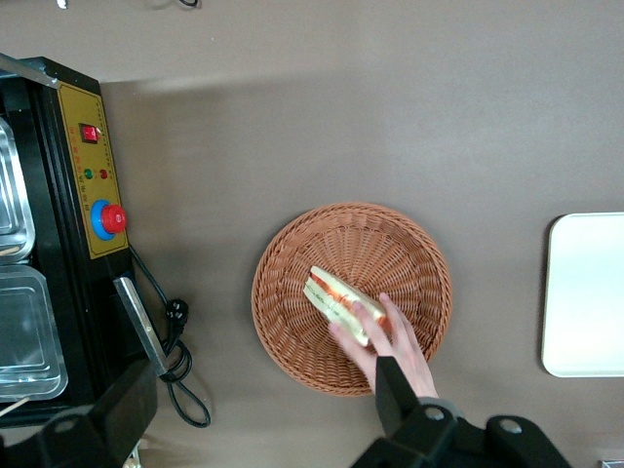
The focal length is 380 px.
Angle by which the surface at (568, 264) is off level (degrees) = 1
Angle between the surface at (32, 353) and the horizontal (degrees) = 2
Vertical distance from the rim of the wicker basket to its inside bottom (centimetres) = 4.9
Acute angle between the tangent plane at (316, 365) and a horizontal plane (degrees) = 61
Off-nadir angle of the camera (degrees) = 8
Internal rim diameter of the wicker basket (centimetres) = 27.4
